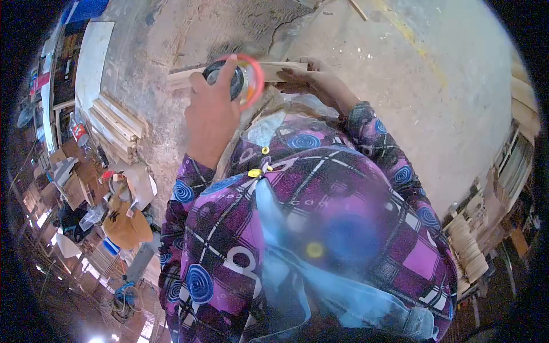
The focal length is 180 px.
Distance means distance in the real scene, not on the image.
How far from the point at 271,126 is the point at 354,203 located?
206 mm

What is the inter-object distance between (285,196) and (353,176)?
63 mm

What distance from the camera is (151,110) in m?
0.382

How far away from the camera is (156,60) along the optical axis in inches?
11.69

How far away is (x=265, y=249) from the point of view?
13.0 centimetres

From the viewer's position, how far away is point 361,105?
248 millimetres

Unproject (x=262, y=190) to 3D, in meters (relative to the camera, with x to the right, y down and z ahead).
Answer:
(-0.015, 0.014, 0.159)

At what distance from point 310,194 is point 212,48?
1.195 ft

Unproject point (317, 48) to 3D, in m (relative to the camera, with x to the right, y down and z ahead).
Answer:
(0.250, -0.813, 0.898)

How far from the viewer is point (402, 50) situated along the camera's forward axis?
0.774 metres

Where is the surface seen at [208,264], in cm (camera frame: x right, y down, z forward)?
(-6.5, 8.3, 13.9)

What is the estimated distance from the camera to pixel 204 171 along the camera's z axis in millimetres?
236

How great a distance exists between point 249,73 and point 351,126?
0.670ft

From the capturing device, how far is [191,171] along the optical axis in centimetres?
23.3

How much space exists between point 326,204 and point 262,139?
6.79 inches

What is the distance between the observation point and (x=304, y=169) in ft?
0.526

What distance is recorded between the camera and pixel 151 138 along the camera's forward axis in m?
0.429
